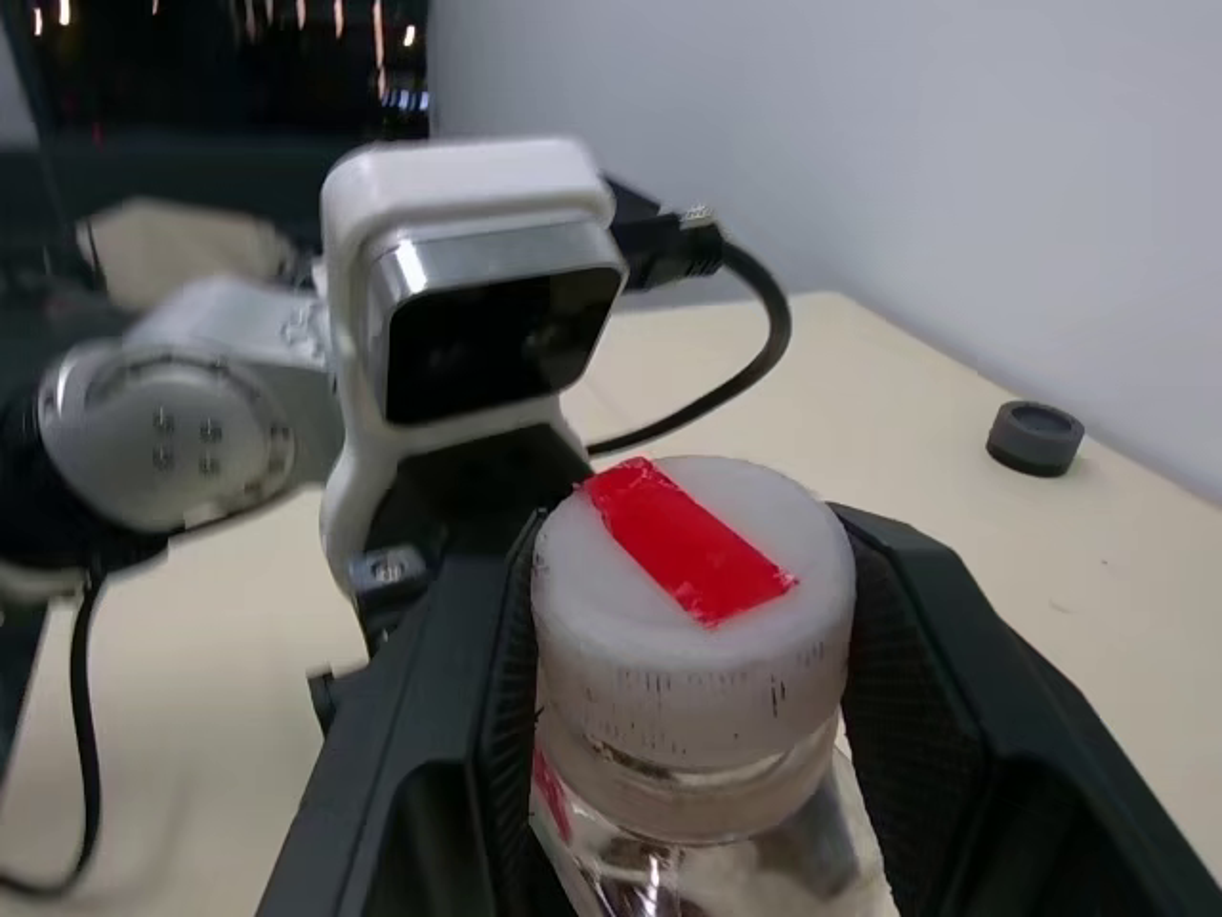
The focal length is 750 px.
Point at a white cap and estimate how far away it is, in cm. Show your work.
Pixel: (688, 610)
Opposite edges: (535, 613), (850, 613)
Size in pixels = 850 − 535 = 315 px
Actual size ≈ 3.4 cm
Distance from the camera = focal length × actual size ÷ size in pixels = 750 × 3.4 ÷ 315 = 8.1 cm
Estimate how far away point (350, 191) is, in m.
0.110
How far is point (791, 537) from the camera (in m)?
0.086
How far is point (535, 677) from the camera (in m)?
0.082
